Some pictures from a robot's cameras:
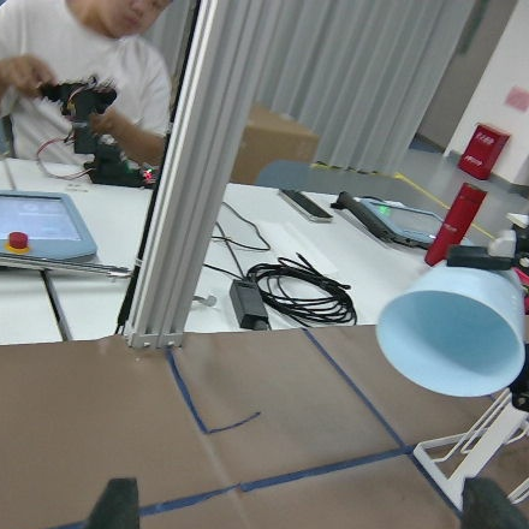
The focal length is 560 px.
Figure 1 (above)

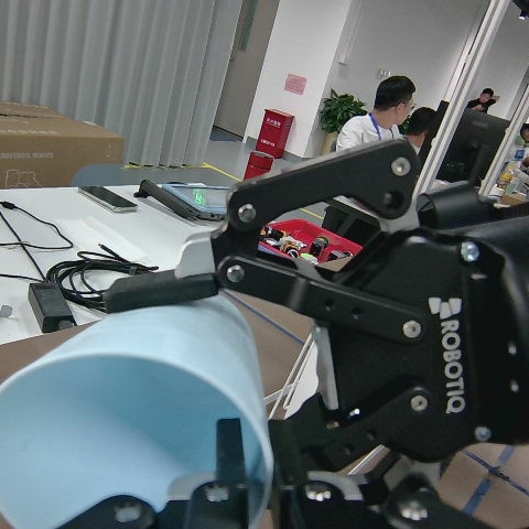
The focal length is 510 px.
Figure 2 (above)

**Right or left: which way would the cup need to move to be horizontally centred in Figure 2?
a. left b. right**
b. right

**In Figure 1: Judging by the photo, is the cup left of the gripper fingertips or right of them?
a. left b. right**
b. right

